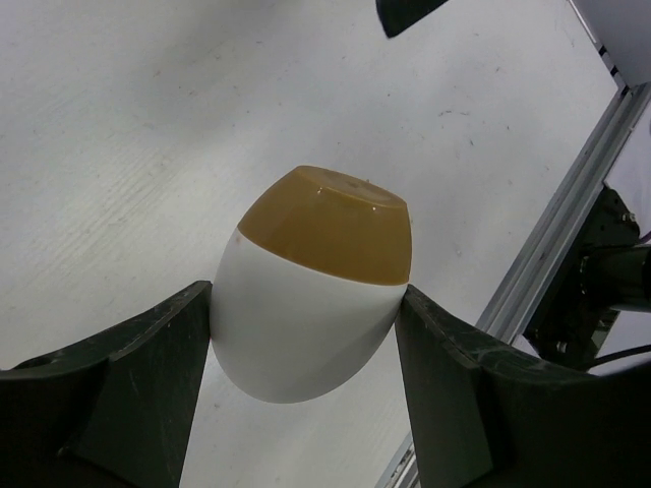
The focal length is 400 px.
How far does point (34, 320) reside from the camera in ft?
0.671

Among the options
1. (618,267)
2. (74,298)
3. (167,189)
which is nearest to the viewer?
(74,298)

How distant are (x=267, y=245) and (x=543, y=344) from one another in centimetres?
34.6

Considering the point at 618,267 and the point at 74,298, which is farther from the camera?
the point at 618,267

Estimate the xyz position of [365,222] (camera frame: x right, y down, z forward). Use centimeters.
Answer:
(1.3, -0.7, 11.2)

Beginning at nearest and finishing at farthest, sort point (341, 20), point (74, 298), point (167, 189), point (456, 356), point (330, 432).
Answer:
point (456, 356) → point (74, 298) → point (167, 189) → point (330, 432) → point (341, 20)

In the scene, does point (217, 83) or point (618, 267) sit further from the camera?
point (618, 267)

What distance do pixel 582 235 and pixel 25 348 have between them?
0.462 metres

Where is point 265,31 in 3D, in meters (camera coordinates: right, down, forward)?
(-0.035, -0.148, 0.270)

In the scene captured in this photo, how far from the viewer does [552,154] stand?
395mm

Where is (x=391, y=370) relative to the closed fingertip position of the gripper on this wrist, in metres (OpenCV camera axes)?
(0.060, 0.075, 0.148)

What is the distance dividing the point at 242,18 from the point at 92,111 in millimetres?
115

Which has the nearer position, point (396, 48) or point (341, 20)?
point (341, 20)

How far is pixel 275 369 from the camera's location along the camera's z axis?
12.9cm

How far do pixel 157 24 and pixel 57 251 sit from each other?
146mm

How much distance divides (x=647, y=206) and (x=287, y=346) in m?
0.523

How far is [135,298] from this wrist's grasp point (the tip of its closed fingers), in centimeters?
12.5

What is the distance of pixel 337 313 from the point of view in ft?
0.393

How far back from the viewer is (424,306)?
0.386 feet

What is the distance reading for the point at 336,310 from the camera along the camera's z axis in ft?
0.392

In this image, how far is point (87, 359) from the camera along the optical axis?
7.8cm

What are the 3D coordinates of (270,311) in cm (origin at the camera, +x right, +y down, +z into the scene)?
(-1.4, 1.9, 12.0)

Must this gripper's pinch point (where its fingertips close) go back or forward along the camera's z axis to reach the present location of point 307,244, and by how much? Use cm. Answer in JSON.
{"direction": "back", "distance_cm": 3.7}

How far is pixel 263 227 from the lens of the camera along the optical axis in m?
0.115

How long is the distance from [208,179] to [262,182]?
0.036 meters

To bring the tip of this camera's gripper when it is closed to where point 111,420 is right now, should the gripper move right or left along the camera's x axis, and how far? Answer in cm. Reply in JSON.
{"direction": "left", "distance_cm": 3.5}

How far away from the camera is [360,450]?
0.282m
